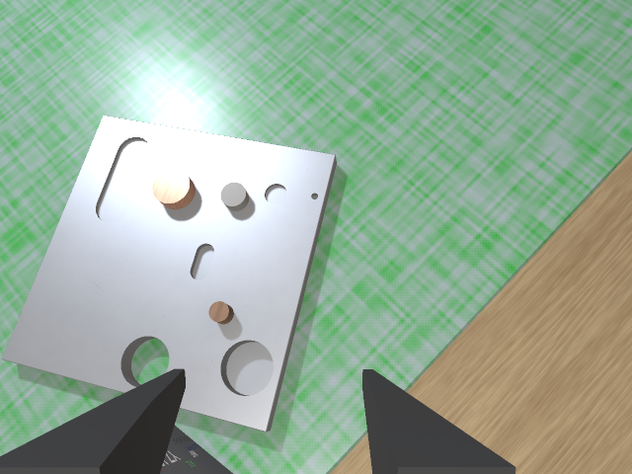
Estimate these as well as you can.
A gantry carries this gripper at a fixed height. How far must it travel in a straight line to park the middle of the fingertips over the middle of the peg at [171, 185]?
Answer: 0.18 m.
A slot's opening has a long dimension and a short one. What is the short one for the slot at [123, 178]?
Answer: 0.03 m.
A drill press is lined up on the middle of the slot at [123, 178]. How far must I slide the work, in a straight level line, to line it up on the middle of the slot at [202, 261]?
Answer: 0.10 m.
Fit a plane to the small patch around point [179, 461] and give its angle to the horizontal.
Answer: 90 deg.
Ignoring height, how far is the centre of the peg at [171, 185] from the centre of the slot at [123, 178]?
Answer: 0.05 m.
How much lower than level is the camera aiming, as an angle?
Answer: 71 deg.
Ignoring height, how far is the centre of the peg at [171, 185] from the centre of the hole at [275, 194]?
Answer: 0.08 m.
